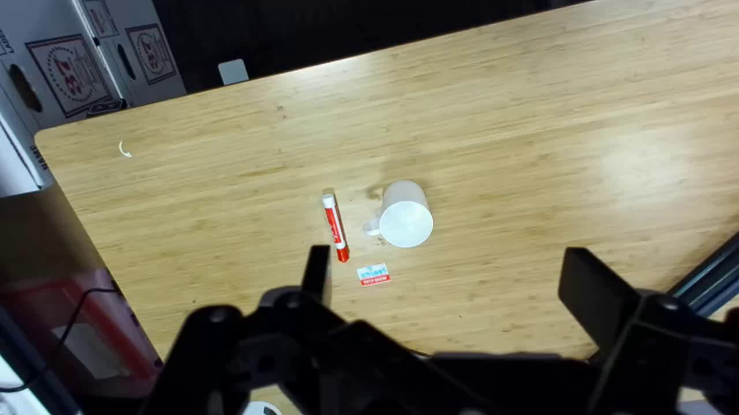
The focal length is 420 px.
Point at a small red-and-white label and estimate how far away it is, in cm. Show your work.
Position in the image: (374, 274)
Edges: (359, 278), (388, 271)
Size in pixels = √((388 − 359)² + (278 − 271)²) = 30 px
True size ≈ 5.2 cm
Depth = focal length × true size / size in pixels = 420 × 5.2 / 30 = 72.8 cm
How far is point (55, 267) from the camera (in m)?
0.912
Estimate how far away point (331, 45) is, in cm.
125.7
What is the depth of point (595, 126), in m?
0.584
